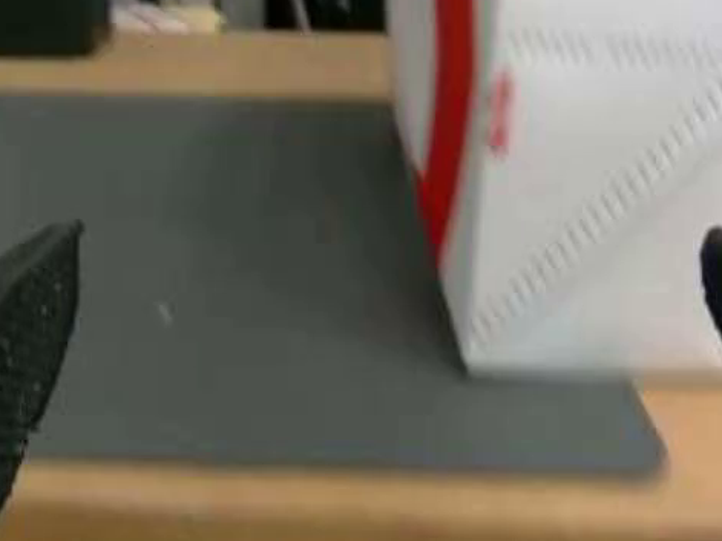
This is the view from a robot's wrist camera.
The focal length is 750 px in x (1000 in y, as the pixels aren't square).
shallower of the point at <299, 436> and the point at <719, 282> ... The point at <719, 282>.
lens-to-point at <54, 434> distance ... 26.0 centimetres.
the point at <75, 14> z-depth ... 70.6 centimetres.
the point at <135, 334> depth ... 31.3 centimetres.
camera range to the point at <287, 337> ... 31.4 centimetres.
